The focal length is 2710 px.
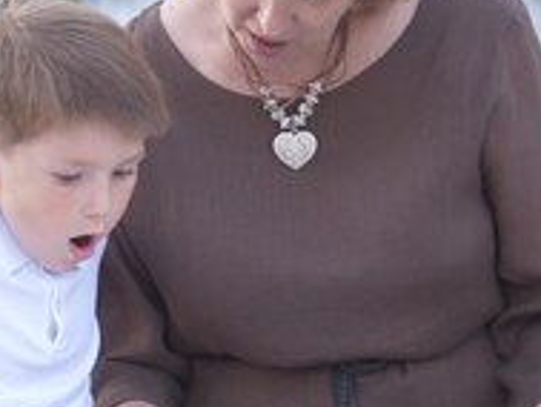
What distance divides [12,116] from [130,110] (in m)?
0.13

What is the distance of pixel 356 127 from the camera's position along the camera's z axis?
330cm

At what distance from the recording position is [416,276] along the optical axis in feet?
10.7

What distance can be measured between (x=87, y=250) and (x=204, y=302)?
246mm

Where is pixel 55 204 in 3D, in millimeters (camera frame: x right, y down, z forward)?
(-238, 2, 2996)

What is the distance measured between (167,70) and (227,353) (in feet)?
1.17

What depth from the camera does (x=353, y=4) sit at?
3.26 meters

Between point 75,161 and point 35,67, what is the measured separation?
11 cm

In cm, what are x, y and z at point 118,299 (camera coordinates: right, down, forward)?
(-19, 12, 334)

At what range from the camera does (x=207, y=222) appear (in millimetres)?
3290

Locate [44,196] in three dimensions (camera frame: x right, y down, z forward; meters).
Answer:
(-0.25, -0.01, 2.99)

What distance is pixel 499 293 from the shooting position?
11.0 feet

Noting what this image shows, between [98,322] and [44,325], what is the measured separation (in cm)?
27

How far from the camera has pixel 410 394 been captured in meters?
3.27

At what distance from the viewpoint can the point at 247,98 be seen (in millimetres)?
3322

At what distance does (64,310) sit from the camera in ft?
10.2

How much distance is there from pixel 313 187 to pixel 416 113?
6.1 inches

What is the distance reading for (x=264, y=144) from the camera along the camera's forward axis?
3310mm
